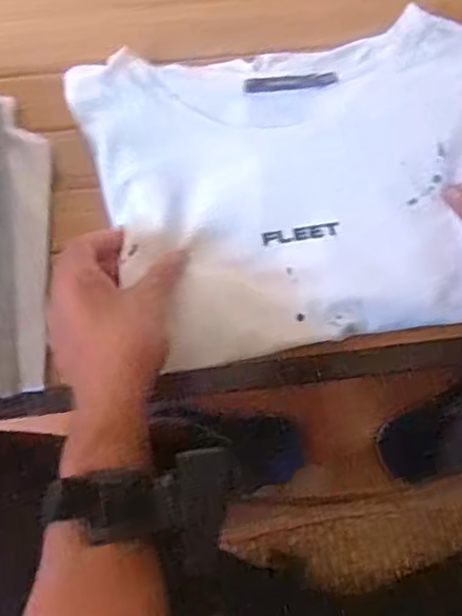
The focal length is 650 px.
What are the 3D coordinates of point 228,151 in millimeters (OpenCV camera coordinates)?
(-2, -119, 491)

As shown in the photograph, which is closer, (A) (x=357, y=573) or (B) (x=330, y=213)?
(B) (x=330, y=213)

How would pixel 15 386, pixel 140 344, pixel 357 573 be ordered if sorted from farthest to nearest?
1. pixel 357 573
2. pixel 15 386
3. pixel 140 344

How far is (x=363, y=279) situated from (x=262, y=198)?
9.7cm

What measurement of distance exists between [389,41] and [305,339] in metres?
0.245

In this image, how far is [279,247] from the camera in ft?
1.568

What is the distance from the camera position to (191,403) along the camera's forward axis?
810 millimetres

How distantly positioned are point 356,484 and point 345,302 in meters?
0.403

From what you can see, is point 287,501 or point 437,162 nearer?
point 437,162

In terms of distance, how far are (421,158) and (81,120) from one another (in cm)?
25.8

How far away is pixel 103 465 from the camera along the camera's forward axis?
1.231ft

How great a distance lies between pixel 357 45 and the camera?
499 mm

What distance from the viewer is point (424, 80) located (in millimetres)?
486

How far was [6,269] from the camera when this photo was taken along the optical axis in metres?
0.488

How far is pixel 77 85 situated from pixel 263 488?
526 mm

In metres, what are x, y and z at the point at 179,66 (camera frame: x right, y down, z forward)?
(-0.040, -0.189, 0.505)

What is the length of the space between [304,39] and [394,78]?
11.2 cm

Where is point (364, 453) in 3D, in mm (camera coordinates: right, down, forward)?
(164, 178, 799)

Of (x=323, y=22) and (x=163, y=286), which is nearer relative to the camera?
(x=163, y=286)

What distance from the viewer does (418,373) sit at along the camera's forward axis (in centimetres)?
77.2

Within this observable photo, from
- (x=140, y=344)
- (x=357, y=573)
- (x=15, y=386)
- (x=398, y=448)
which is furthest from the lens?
(x=398, y=448)

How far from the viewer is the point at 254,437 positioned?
2.686ft

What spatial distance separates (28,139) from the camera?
504 mm
